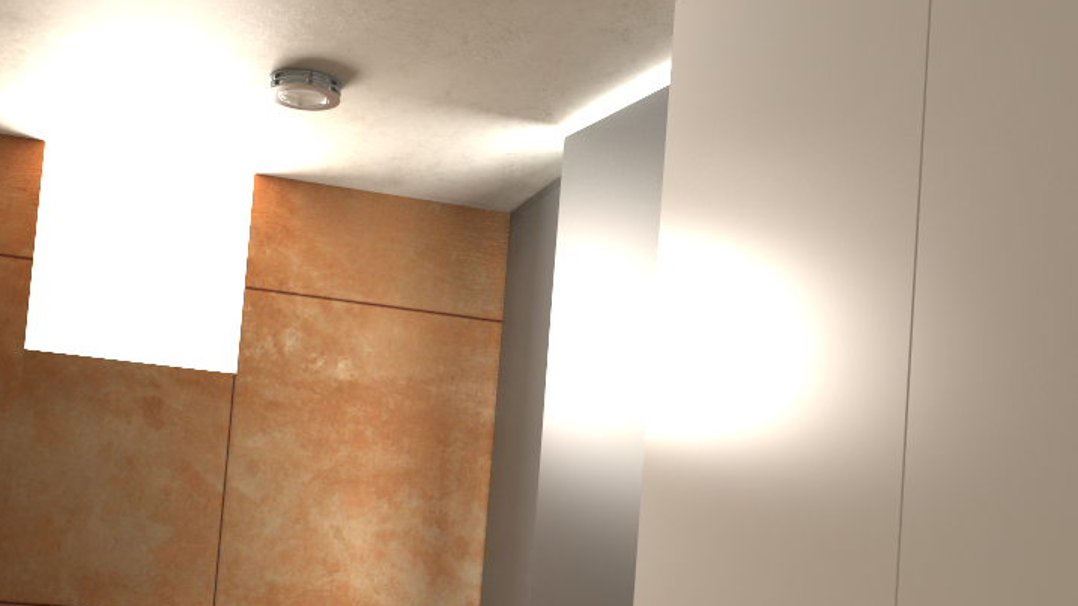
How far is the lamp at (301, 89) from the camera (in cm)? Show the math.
Edges: (271, 87), (340, 90)
Real span ≈ 16.5 cm
Span in pixels = √((340 - 271)² + (90 - 87)²) = 69 px
Focal length ≈ 1330 px
Distance from the camera = focal length · real span / span in pixels = 1330 · 16.5 / 69 = 318.0 cm
